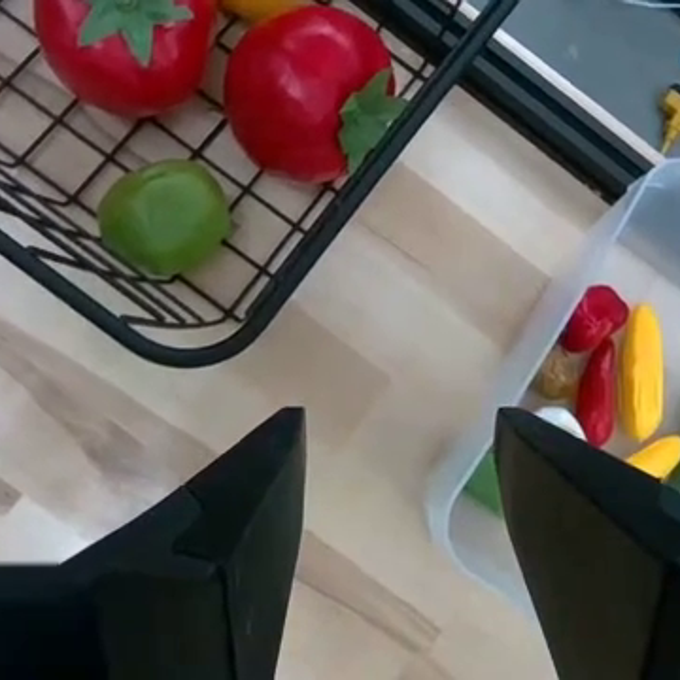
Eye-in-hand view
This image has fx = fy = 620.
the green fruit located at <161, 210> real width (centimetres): 5
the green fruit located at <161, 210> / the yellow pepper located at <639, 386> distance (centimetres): 22
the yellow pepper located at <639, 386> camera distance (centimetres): 28
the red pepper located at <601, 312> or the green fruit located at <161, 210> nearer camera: green fruit
